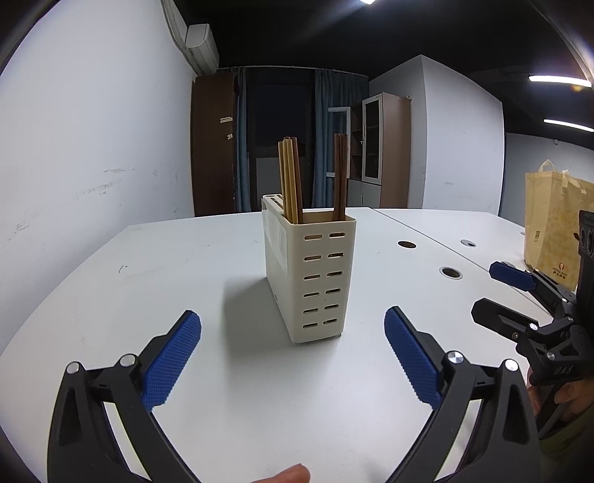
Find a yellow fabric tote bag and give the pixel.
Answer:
[553,227]

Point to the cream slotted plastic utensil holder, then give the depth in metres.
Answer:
(316,282), 0.252 metres

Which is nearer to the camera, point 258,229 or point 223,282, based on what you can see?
point 223,282

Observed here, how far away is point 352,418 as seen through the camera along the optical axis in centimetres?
18.1

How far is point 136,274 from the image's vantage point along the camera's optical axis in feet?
1.489

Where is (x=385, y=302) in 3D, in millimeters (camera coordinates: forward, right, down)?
(374, 160, 93)

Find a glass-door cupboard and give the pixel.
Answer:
(386, 149)

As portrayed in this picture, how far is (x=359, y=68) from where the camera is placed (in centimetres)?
247.0

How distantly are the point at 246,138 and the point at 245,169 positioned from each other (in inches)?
17.89

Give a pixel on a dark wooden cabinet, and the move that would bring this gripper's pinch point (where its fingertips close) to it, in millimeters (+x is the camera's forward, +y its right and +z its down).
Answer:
(212,149), offset (1948, -847, -1066)

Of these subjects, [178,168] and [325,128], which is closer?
[178,168]

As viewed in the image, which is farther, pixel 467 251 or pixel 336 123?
pixel 336 123

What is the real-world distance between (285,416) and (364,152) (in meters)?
2.789

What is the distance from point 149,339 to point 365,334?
0.323 m

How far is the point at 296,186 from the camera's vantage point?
0.839 feet

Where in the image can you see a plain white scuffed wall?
(93, 149)

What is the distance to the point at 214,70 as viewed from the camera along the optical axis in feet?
6.595

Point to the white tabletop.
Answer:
(186, 268)

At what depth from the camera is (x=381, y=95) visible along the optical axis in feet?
6.185

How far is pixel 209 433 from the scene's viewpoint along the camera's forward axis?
0.521 ft

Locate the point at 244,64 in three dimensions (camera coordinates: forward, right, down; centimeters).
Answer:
(241.1, -71.7, -264.5)

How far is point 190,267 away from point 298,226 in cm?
37.4

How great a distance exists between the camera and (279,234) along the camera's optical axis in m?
0.273
